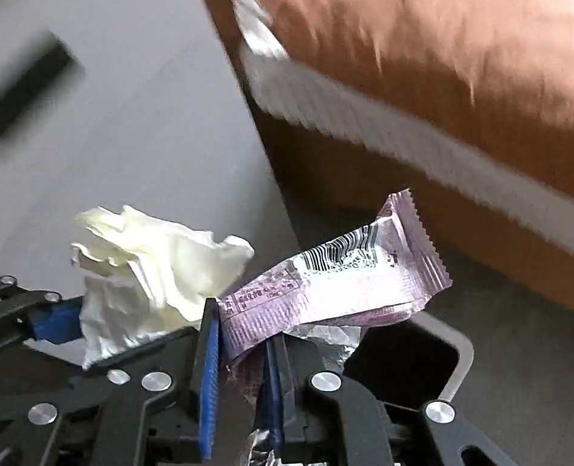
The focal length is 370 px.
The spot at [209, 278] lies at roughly 15.4 centimeters from the camera.
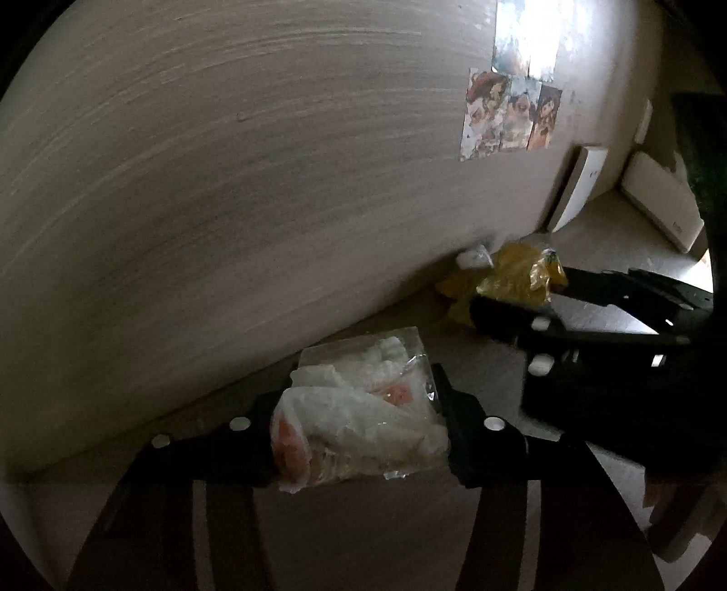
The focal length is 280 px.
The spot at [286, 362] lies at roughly 13.2 centimeters from the camera.
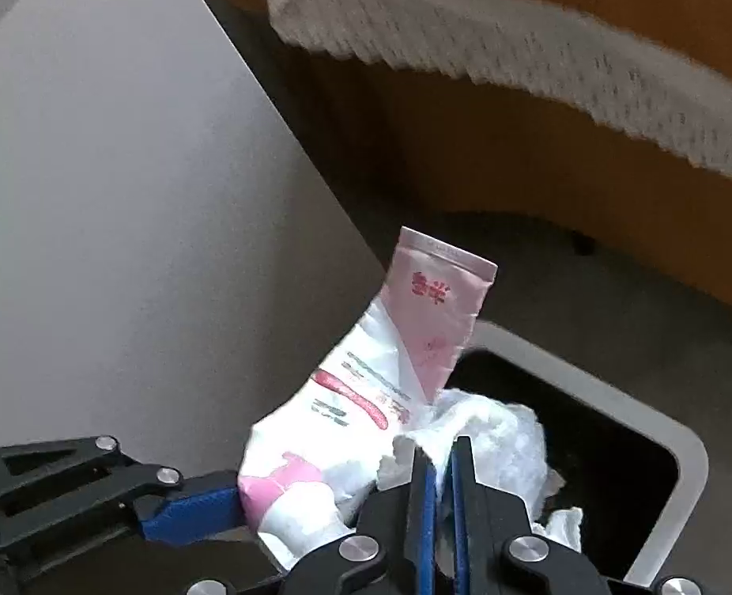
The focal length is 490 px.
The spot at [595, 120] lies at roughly 29.8 centimeters from the camera.
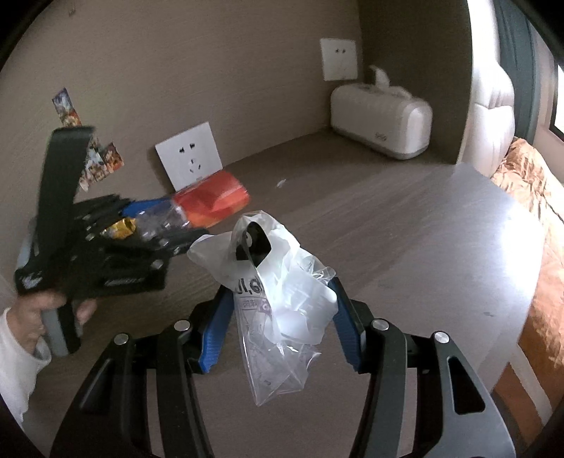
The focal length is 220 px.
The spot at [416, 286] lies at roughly 15.5 centimeters from the camera.
